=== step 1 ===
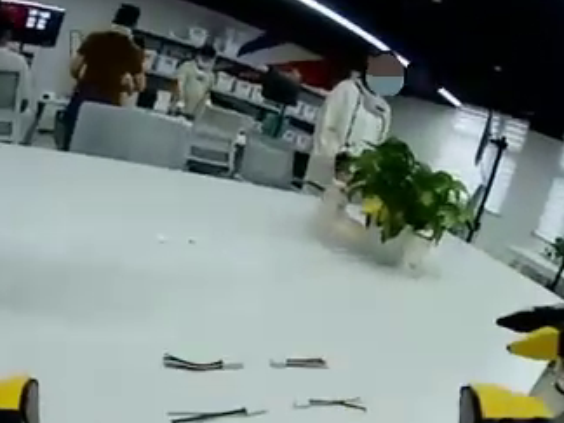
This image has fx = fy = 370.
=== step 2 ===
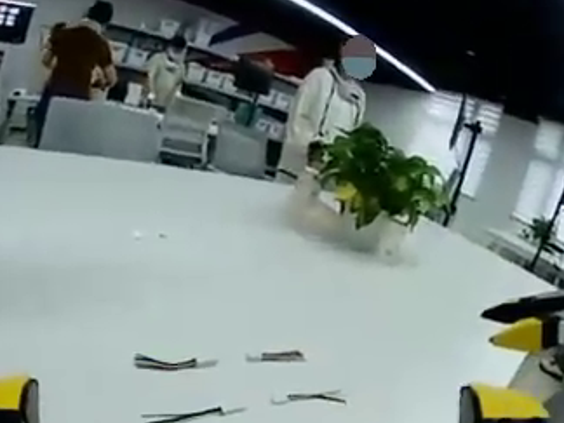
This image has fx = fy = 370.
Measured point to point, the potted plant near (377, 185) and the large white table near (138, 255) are 24.1 inches apart.
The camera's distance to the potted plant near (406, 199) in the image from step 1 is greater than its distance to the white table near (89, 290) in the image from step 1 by 19.6 inches.
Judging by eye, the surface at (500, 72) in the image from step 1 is 153.7 inches from the camera.
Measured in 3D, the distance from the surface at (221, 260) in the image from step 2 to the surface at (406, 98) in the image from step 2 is 233.8 inches.
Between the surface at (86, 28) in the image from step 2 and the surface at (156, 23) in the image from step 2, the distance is 142.8 inches.
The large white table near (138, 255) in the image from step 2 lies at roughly 22.1 inches from the camera.
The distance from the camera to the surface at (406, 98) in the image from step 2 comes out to 227.6 inches.
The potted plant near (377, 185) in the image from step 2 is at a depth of 36.4 inches.
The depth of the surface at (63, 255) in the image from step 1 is 18.5 inches.
